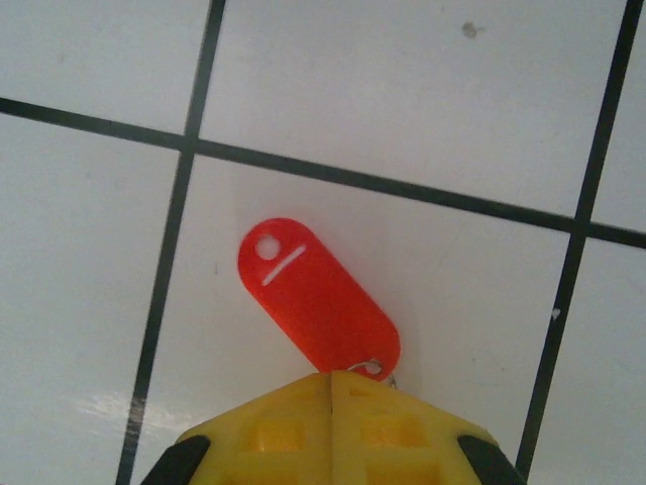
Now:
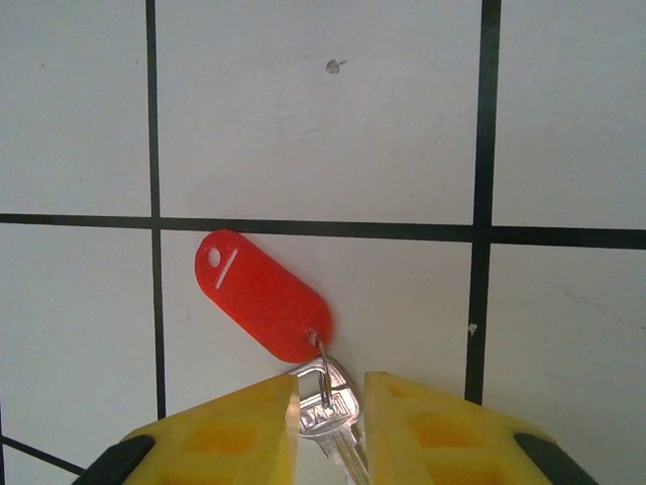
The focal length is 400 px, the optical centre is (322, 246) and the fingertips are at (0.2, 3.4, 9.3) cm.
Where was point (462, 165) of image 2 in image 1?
[576, 158]
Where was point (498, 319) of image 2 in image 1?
[580, 309]
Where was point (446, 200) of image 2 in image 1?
[553, 189]
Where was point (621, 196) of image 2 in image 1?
out of view
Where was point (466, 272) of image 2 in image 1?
[560, 261]
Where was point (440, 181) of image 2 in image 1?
[552, 169]
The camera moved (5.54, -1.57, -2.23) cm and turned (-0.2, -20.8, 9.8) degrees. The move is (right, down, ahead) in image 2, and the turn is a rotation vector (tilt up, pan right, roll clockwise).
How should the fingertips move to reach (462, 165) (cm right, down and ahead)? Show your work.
Match in image 1: (576, 158)
Lens distortion: small
Corrected for the turn = (576, 158) rotated by (0.2, 20.8, -9.8) degrees = (825, 47)
Shift in x = 825 - 462 = 363 px
Pixels from centre = 825 - 322 = 503 px
Depth = (focal length × move right - pixels from centre × move ahead) / shift = (400 × 5.54 - 503 × (-2.23)) / 363 = (2216 - (-1121.69)) / 363 = 3337.69 / 363 = 9.2 cm
Right of the camera = (x - centre x) × depth / focal length = (462 - 322) × 9.2 / 400 = 3.2 cm
Down from the camera = (y - centre y) × depth / focal length = (165 - 246) × 9.2 / 400 = -1.9 cm
From the fingertips = (right, down, depth) - fingertips = (3.2, -1.9, 9.2) - (0.2, 3.4, 9.3) = (3.0, -5.3, -0.1) cm
Between the fingers? no
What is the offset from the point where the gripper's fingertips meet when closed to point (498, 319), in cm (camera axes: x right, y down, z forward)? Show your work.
Match in image 1: (580, 309)
Lens distortion: small
Corrected for the turn = (580, 309) rotated by (0.2, 20.8, -9.8) degrees = (876, 254)
Shift in x = 876 - 498 = 378 px
Pixels from centre = 876 - 322 = 554 px
Depth = (focal length × move right - pixels from centre × move ahead) / shift = (400 × 5.54 - 554 × (-2.23)) / 378 = (2216 - (-1235.42)) / 378 = 3451.42 / 378 = 9.1 cm
Right of the camera = (x - centre x) × depth / focal length = (498 - 322) × 9.1 / 400 = 4.0 cm
Down from the camera = (y - centre y) × depth / focal length = (319 - 246) × 9.1 / 400 = 1.7 cm
From the fingertips = (right, down, depth) - fingertips = (4.0, 1.7, 9.1) - (0.2, 3.4, 9.3) = (3.8, -1.7, -0.2) cm
Between the fingers? maybe
